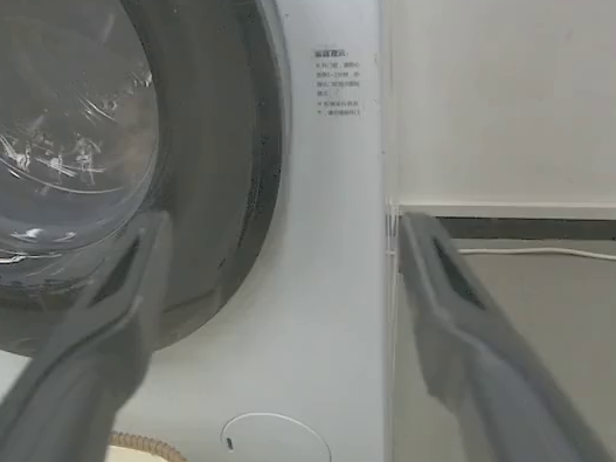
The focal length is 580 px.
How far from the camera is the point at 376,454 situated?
0.572 meters

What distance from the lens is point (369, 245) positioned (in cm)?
44.2

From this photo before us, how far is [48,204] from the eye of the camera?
536 millimetres

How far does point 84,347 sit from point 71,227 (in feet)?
1.584

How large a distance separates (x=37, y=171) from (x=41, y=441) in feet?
1.670

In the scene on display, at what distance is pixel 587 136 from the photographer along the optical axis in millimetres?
913

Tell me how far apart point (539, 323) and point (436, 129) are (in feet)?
1.106

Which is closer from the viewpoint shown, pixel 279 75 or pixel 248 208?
pixel 279 75

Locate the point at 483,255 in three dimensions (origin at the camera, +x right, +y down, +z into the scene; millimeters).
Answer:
(299, 41, 1004)

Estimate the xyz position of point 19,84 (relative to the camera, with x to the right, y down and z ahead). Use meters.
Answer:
(-0.250, -0.126, 0.473)

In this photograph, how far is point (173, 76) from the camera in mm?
365

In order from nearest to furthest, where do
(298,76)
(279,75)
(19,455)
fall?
1. (19,455)
2. (279,75)
3. (298,76)

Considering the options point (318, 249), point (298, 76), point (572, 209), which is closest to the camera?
point (298, 76)

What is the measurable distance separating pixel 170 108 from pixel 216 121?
38 millimetres

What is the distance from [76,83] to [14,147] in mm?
102

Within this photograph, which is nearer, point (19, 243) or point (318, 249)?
point (318, 249)

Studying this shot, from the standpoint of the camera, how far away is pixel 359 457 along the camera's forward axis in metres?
0.579

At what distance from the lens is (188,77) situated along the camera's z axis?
36.0cm

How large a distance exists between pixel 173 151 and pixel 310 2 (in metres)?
0.136

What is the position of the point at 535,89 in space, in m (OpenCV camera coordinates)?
(0.349, -0.217, 0.885)

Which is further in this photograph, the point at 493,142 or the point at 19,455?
the point at 493,142

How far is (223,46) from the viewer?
13.22 inches

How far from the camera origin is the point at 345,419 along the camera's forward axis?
1.812 feet
